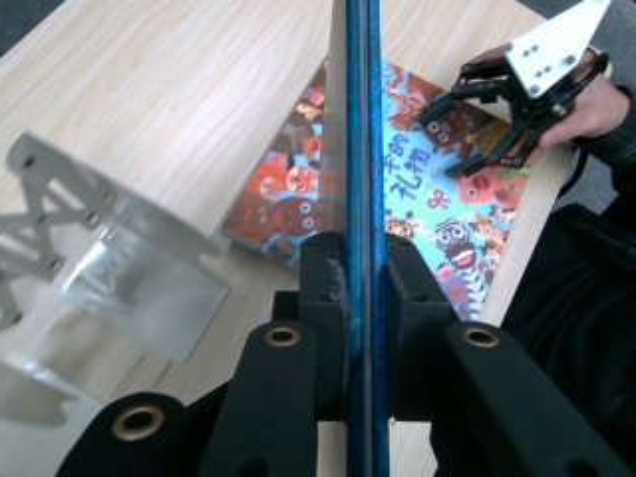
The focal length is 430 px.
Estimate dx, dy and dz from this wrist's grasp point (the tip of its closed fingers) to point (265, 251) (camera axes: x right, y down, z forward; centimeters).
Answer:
(-5.8, 0.5, 29.1)

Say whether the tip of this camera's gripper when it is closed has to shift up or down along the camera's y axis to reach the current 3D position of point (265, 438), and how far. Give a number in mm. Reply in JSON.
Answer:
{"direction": "down", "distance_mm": 16}

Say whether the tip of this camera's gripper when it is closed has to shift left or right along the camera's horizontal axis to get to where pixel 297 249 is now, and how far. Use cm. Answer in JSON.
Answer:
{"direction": "left", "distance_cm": 2.9}

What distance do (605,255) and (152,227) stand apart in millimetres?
546

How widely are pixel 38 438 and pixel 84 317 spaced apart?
0.344 feet

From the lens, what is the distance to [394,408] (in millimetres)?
82

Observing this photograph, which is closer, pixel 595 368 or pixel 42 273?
pixel 42 273

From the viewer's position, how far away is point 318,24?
20.80 inches

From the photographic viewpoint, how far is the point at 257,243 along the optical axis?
0.406 metres

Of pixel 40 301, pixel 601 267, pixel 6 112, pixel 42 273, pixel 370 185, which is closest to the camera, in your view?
pixel 370 185

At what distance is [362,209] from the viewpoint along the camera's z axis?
0.088m

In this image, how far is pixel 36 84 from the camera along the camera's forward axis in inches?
17.84

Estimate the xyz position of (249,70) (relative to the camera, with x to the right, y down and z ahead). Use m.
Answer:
(-0.079, -0.193, 0.496)

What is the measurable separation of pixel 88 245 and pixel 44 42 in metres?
0.242

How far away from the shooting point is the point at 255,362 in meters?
0.064

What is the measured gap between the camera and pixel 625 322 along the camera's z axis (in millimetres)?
472

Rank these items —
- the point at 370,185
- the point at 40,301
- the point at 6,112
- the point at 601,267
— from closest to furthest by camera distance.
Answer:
the point at 370,185, the point at 40,301, the point at 6,112, the point at 601,267

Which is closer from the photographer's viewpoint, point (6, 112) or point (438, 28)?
point (6, 112)

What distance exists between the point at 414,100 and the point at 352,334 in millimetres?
442

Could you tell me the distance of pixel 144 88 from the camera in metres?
0.470

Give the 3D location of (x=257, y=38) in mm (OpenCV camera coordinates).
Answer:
(-72, -237, 510)

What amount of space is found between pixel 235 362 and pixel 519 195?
1.112 feet

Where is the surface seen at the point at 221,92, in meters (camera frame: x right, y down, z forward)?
(-0.108, -0.164, 0.483)

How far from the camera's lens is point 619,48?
150.8cm

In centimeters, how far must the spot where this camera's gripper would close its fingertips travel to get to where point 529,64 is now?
32.5

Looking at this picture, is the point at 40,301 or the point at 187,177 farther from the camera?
the point at 187,177

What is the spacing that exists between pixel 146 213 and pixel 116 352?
172 millimetres
